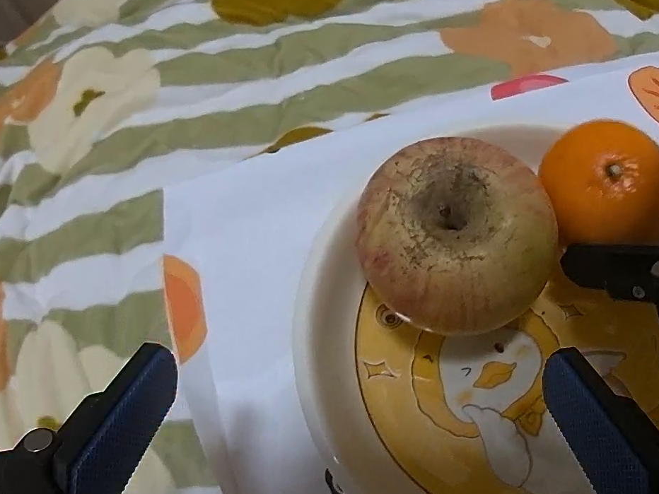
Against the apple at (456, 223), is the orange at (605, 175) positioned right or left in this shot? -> right
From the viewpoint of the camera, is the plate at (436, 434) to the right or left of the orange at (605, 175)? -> left
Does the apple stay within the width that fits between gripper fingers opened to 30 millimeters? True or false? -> False.
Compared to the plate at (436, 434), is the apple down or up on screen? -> up
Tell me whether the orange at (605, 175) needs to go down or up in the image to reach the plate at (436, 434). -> down
